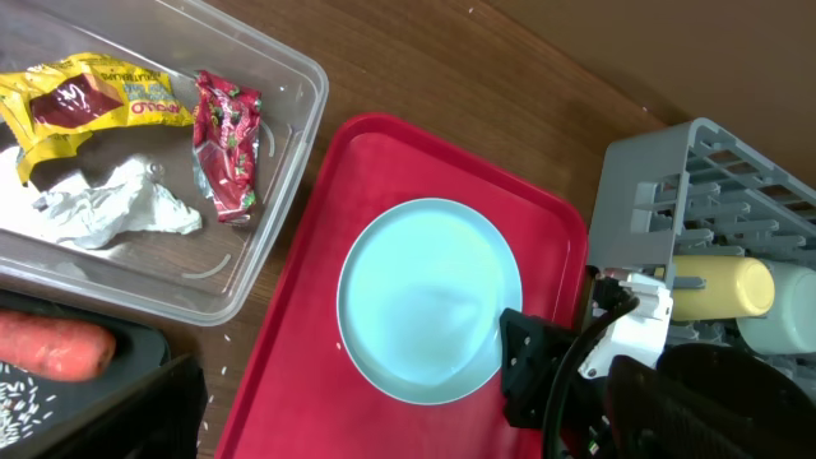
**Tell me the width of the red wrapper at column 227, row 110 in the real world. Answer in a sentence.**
It's about 4 cm across.

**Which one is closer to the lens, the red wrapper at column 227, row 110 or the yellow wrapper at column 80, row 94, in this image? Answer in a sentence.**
I'd say the yellow wrapper.

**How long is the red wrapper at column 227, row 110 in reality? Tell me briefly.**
Approximately 11 cm.

